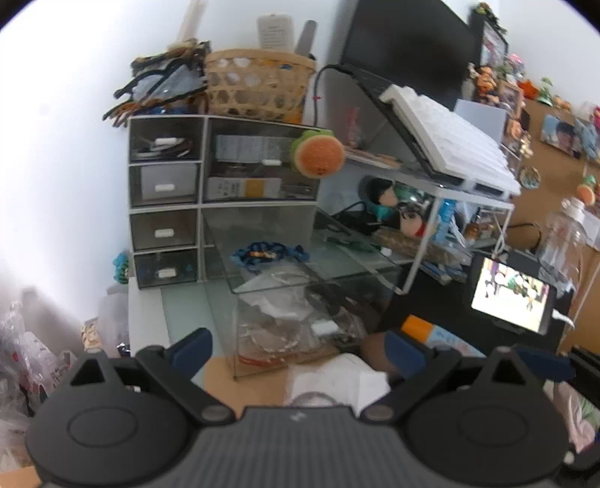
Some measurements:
pixel (289, 274) depth value	0.292 m
shallower of pixel (184, 56) and pixel (390, 136)	pixel (184, 56)
lens-to-pixel (283, 393) distance	0.199 m
distance camera to pixel (268, 312)	0.181 m
3D distance between pixel (268, 312) and pixel (248, 157)	0.174 m
